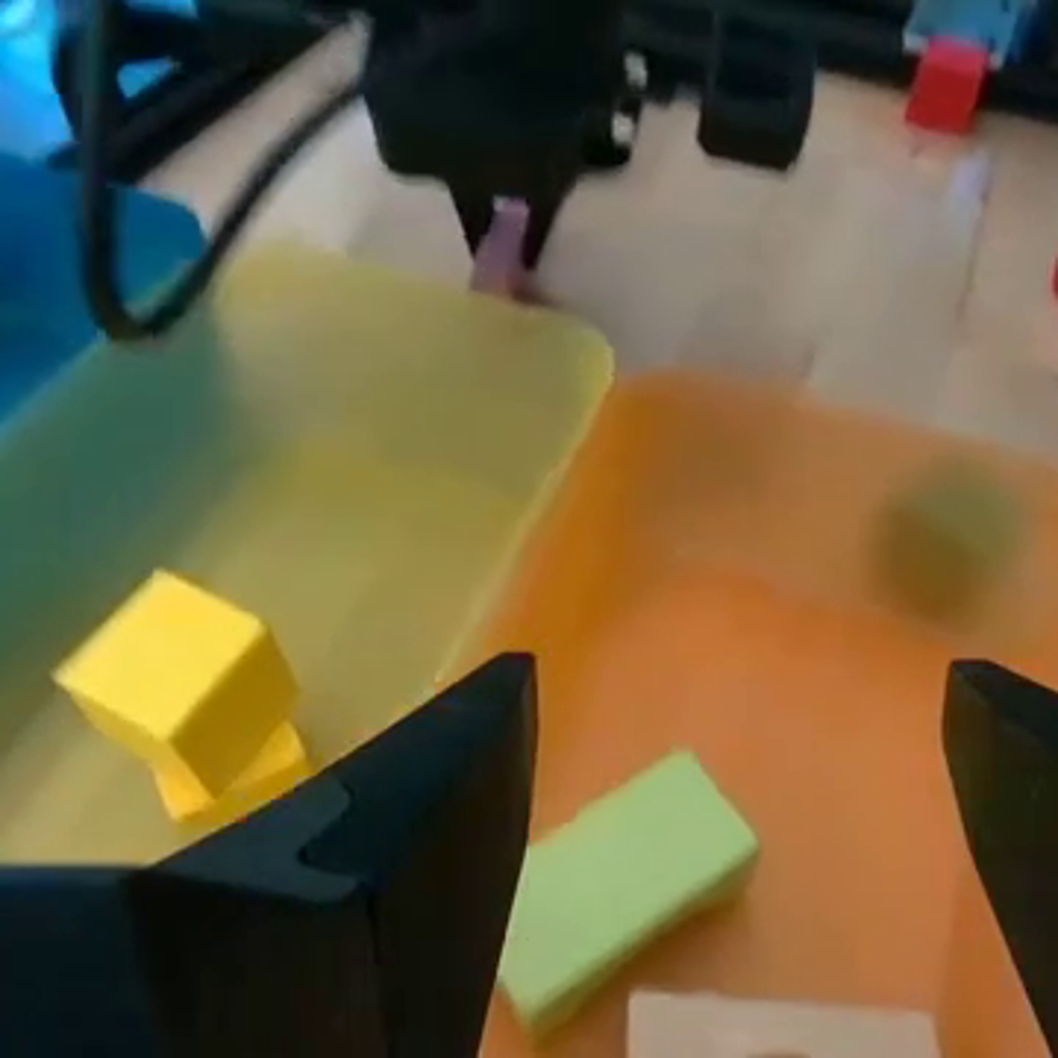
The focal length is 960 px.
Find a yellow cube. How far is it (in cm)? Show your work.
Location: (174, 677)
Endpoints: (118, 614), (258, 753)
Apparent size = √((258 - 118)² + (753 - 614)²) = 197 px
Physical size ≈ 4.1 cm
Distance from the camera = focal length × physical size / apparent size = 960 × 4.1 / 197 = 20.0 cm
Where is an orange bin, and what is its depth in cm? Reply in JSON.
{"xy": [859, 677], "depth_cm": 26.7}
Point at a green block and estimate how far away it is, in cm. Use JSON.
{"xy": [624, 853], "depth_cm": 20.2}
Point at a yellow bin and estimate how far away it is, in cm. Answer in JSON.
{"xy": [360, 471], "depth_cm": 30.4}
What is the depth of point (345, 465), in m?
0.305
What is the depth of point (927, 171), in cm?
43.3
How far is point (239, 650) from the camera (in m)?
0.193
